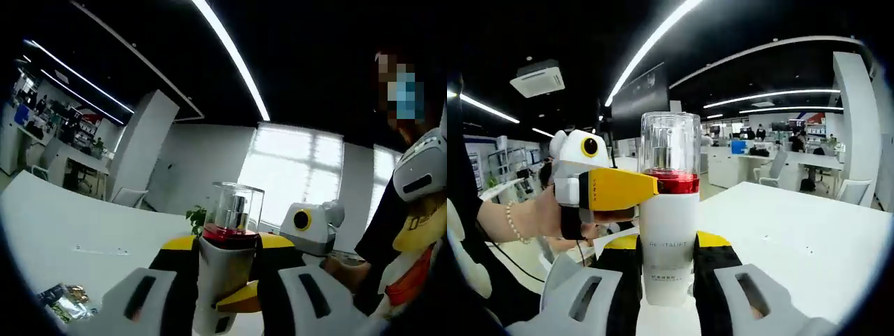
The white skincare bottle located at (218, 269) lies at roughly 85 mm from the camera.
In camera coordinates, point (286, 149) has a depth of 2526 mm.
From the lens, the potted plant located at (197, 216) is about 978 mm away.
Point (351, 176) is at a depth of 1775 mm.
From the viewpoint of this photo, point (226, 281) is 85 mm away.
